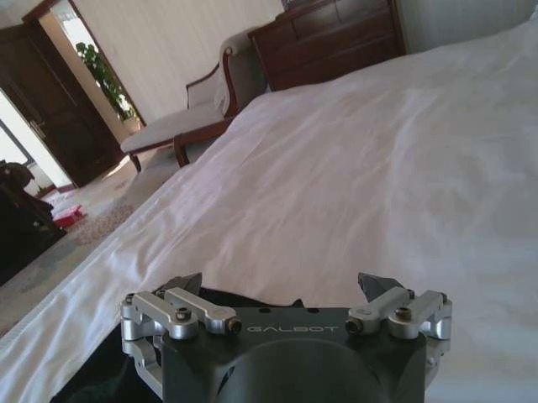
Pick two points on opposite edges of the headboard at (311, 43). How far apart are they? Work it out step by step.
Physical size ≈ 110.2 cm
Opposite edges: (260, 61), (397, 13)
Size in the image = √((397 - 260)² + (61 - 13)²) = 145 px
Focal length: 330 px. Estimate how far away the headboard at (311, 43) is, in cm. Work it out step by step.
Distance = focal length × physical size / size in the image = 330 × 110.2 / 145 = 250.8 cm
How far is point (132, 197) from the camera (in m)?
3.11
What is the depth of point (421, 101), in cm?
74.5
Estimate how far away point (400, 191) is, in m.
0.51
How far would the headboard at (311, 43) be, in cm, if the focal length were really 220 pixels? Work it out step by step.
Distance = focal length × physical size / size in the image = 220 × 110.2 / 145 = 167.2 cm
